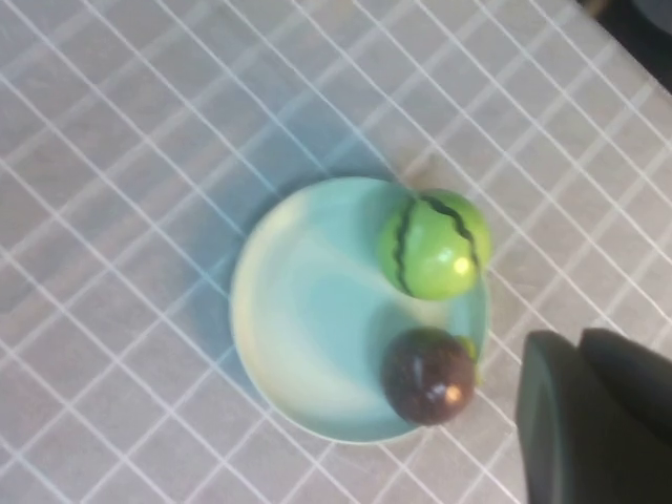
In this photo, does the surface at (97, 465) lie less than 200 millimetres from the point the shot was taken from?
nope

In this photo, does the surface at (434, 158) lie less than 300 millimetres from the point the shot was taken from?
nope

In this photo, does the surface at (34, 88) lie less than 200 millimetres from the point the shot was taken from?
nope

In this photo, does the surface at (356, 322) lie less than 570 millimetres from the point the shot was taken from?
yep

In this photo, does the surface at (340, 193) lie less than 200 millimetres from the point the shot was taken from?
nope

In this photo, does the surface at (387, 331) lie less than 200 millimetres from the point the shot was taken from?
nope

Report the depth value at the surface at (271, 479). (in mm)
402 millimetres

